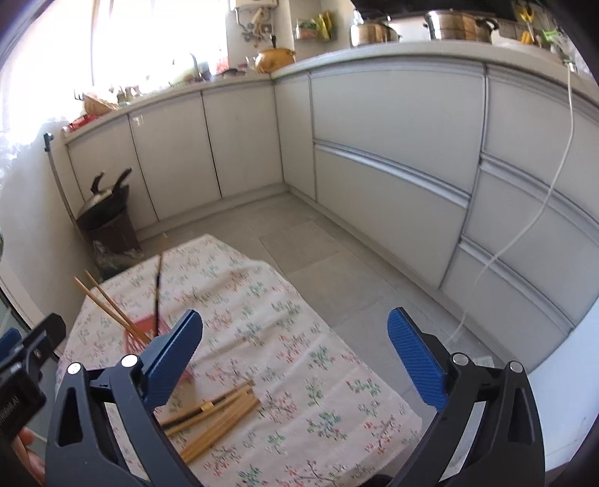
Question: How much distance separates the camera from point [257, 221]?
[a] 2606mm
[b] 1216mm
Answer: b

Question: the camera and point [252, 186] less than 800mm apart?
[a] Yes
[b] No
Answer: b

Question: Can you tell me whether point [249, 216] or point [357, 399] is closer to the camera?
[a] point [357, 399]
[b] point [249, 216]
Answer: a

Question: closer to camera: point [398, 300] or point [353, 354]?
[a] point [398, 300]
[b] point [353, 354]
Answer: b

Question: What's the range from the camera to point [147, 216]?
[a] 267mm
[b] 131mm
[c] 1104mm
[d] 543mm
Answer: c

